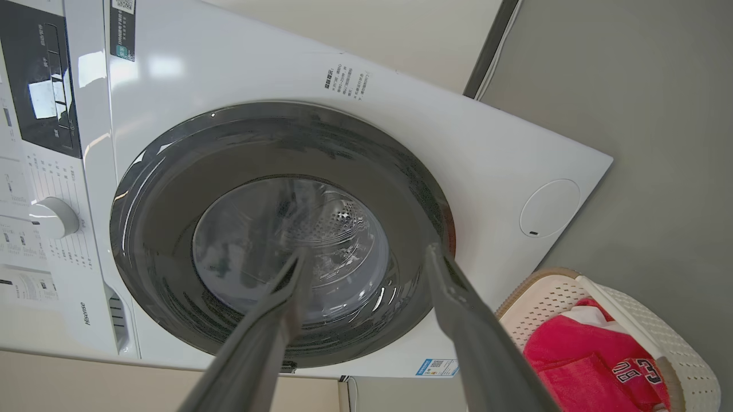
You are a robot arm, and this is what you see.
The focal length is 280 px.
Of the spot at (409, 319) and the basket @ (549, 303), which has the smaller depth?
=> It looks like the basket @ (549, 303) is nearer.
How far is the spot at (220, 23) from where the picture was taken?
=> That's 10.9 in.
How far from the camera would you say the spot at (349, 335) is?
=> The camera is 20.6 in from the spot at (349, 335).
The spot at (235, 97) is how far from the camera?
=> Approximately 12.3 in.
Which is more close to camera, the spot at (63, 74) or the spot at (680, 274)?
=> Pretty sure it's the spot at (63, 74).
Has the spot at (113, 32) got more than 5 in of space between it and the camera? (yes/no)
=> Yes
